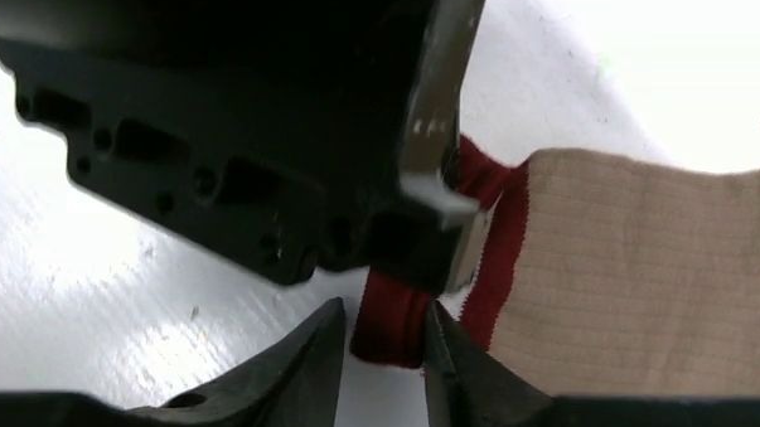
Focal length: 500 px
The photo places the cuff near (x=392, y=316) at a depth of 14 cm.
